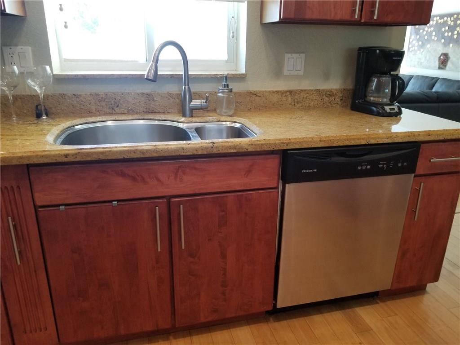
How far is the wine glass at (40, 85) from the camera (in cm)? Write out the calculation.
Edge pixels: (28, 71), (46, 117)
True size: about 22.7 cm
Apparent size = sqrt((46 - 28)^2 + (117 - 71)^2) = 49 px
Focal length: about 350 px
Depth = focal length * true size / apparent size = 350 * 22.7 / 49 = 162.1 cm
